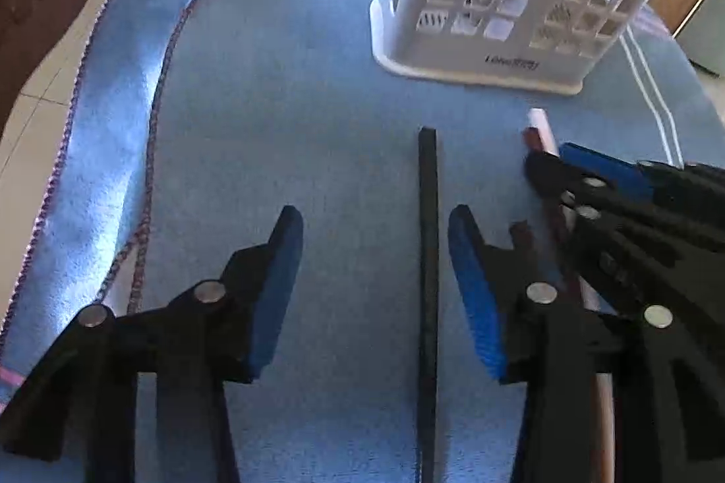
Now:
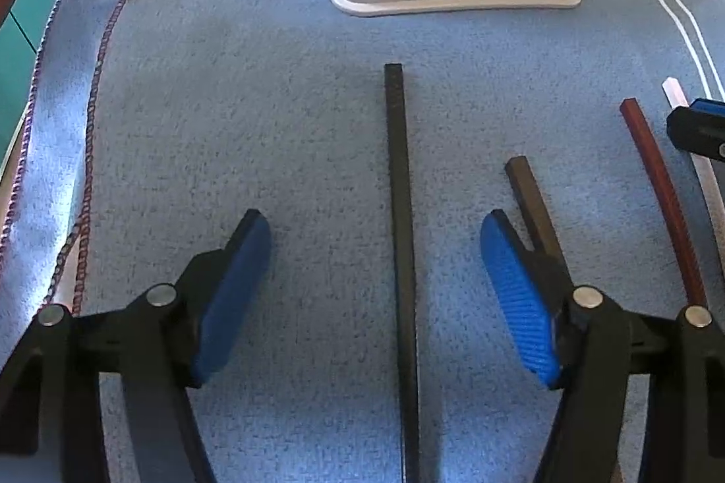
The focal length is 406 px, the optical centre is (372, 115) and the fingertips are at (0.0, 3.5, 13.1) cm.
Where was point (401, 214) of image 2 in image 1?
[428, 262]
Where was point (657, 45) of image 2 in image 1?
[638, 138]
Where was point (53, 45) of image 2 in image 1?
[100, 41]
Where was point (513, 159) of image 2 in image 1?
[518, 223]
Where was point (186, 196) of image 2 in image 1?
[244, 220]
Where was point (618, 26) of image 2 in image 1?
[609, 118]
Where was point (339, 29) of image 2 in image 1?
[380, 85]
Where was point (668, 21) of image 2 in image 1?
[650, 117]
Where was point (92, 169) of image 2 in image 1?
[153, 182]
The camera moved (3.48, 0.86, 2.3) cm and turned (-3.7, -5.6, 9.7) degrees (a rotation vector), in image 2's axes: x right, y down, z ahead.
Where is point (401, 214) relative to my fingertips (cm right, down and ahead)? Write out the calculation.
In image 1: (428, 262)
Lens distortion: small
Corrected for the turn = (428, 262) rotated by (3.7, 5.6, -9.7) degrees = (489, 221)
Shift in x = 489 - 401 = 88 px
Pixels from centre = 489 - 372 = 117 px
Depth = (focal length * move right - pixels from centre * move ahead) / shift = (406 * 3.48 - 117 * 2.3) / 88 = (1412.88 - 269.1) / 88 = 1143.78 / 88 = 13.0 cm
Right of the camera = (x - centre x) * depth / focal length = (401 - 372) * 13.0 / 406 = 0.9 cm
Down from the camera = (y - centre y) * depth / focal length = (214 - 115) * 13.0 / 406 = 3.2 cm
Offset = (right, down, depth) - fingertips = (0.9, 3.2, 13.0) - (0.0, 3.5, 13.1) = (0.9, -0.3, -0.1) cm
Between the fingers? yes
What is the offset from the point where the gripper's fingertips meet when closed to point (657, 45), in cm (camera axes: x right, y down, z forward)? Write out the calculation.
In image 1: (638, 138)
Lens distortion: significant, but it mostly cancels in the depth
Corrected for the turn = (638, 138) rotated by (3.7, 5.6, -9.7) degrees = (697, 61)
Shift in x = 697 - 657 = 40 px
Pixels from centre = 697 - 372 = 325 px
Depth = (focal length * move right - pixels from centre * move ahead) / shift = (406 * 3.48 - 325 * 2.3) / 40 = (1412.88 - 747.5) / 40 = 665.38 / 40 = 16.6 cm
Right of the camera: about 14.4 cm
Down from the camera: about -3.6 cm
Offset = (right, down, depth) - fingertips = (14.4, -3.6, 16.6) - (0.0, 3.5, 13.1) = (14.4, -7.1, 3.5) cm
Between the fingers? no
